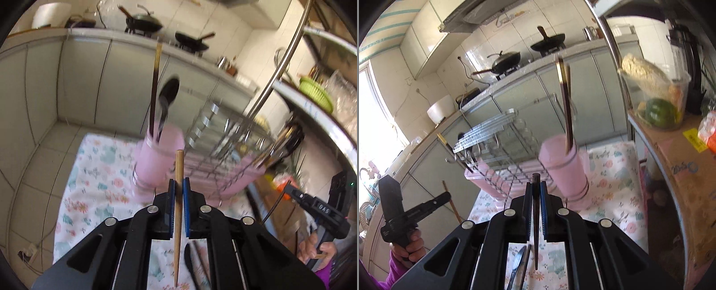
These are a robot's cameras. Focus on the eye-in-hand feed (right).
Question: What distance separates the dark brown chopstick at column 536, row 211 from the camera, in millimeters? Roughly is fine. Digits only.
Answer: 116

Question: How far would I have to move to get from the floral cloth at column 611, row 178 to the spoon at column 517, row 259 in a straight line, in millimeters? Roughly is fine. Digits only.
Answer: 287

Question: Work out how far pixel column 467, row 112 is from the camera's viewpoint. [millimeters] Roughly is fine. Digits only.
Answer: 1071

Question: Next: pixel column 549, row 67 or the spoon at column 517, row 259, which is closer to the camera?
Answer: spoon at column 517, row 259

